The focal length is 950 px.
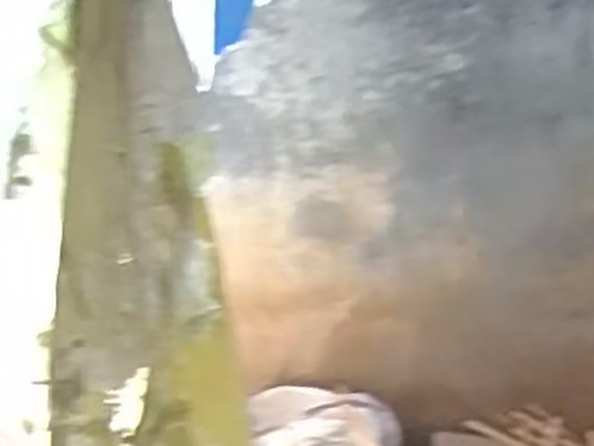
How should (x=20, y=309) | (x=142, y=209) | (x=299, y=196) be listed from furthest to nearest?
(x=299, y=196) > (x=20, y=309) > (x=142, y=209)

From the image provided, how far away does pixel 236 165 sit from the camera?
1.510m

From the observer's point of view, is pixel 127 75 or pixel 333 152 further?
pixel 333 152

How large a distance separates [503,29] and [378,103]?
20.7cm

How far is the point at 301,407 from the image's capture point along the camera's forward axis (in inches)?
59.07

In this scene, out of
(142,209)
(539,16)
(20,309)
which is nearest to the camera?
(142,209)

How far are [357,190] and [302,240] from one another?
0.118 meters

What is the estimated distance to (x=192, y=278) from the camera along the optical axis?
72.9 cm

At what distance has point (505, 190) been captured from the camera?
146.7 cm

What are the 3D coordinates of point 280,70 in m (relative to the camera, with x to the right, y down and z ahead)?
(-0.025, -0.229, 1.440)

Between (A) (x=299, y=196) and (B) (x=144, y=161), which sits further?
(A) (x=299, y=196)

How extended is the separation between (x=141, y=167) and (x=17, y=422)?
14.62 inches

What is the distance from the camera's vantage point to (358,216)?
58.84 inches

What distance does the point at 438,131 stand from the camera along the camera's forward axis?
1.421 meters

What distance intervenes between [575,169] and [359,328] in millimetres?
425

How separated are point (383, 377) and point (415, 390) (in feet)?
0.192

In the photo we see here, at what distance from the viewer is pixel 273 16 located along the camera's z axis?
1467mm

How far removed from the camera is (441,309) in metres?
1.567

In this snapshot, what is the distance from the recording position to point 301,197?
1495mm

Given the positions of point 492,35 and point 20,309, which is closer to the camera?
point 20,309

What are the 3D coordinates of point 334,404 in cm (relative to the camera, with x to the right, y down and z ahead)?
(5.7, 28.2, 148.0)

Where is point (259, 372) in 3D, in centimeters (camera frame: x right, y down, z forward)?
(-6.5, 25.6, 162.5)

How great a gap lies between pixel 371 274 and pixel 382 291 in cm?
3.6
